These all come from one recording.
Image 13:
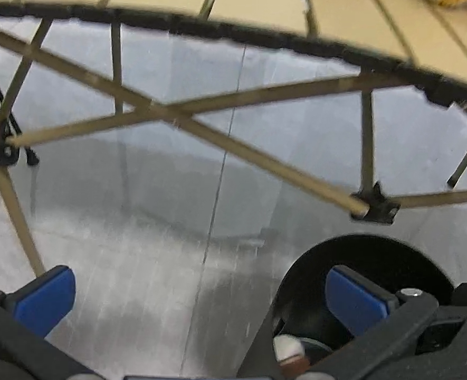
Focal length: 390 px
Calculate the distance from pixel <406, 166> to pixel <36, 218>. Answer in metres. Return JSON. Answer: {"estimate_m": 0.843}
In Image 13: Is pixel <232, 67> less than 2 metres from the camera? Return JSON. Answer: {"estimate": true}
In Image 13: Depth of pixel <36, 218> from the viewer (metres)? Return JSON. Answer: {"estimate_m": 0.669}
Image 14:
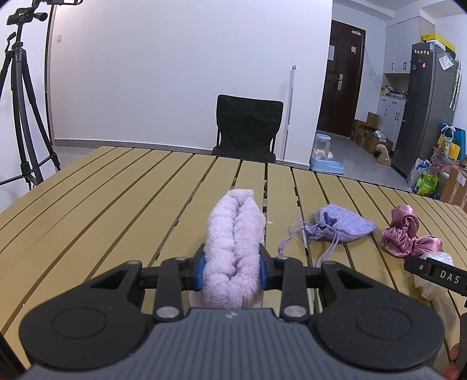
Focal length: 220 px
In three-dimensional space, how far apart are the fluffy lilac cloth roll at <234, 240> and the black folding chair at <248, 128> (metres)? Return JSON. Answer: {"estimate_m": 1.112}
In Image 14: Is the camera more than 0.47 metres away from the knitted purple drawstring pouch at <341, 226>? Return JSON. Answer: {"estimate": false}
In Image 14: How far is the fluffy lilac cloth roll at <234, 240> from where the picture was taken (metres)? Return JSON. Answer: {"estimate_m": 0.131}
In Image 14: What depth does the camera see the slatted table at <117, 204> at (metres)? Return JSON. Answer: {"estimate_m": 0.311}
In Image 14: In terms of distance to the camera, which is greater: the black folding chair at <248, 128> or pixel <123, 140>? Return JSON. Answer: {"estimate": "pixel <123, 140>"}
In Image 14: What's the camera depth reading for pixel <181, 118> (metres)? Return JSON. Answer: {"estimate_m": 1.681}
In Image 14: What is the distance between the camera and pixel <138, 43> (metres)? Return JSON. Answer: {"estimate_m": 1.401}
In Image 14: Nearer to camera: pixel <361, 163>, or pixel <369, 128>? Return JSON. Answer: {"estimate": "pixel <361, 163>"}
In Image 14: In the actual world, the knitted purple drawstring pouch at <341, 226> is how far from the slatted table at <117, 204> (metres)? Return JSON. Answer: {"estimate_m": 0.331}
